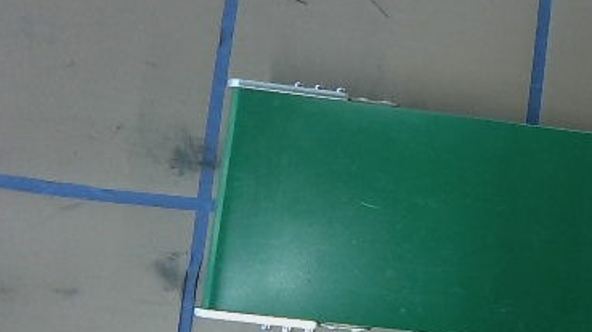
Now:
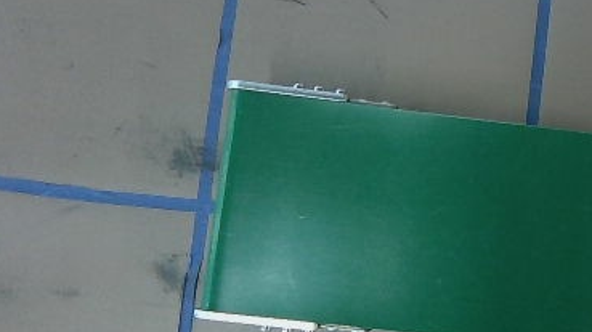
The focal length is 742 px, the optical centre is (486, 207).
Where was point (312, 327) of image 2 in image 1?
[312, 326]
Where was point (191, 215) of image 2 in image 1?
[192, 214]
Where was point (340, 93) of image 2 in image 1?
[341, 92]
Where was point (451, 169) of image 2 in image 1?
[452, 168]
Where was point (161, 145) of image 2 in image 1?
[161, 143]
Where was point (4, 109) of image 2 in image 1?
[4, 107]
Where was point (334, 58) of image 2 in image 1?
[335, 57]
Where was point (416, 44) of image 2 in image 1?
[417, 43]
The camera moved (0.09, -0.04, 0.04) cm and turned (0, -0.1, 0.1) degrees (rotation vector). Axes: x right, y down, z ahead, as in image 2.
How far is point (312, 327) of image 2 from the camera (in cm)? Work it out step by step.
In image 1: (312, 326)
Lens distortion: small
With the camera's turn undone = (312, 326) rotated by (0, 0.1, -0.1) degrees = (314, 326)
Shift in x = 314 - 312 = 2 px, too small to triangulate
Depth ≈ 49.6 cm
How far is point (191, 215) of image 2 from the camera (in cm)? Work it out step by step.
In image 1: (192, 214)
Lens distortion: small
With the camera's turn undone = (192, 214) rotated by (0, 0.1, -0.1) degrees = (194, 215)
Shift in x = 194 - 191 = 3 px, too small to triangulate
Depth ≈ 56.4 cm
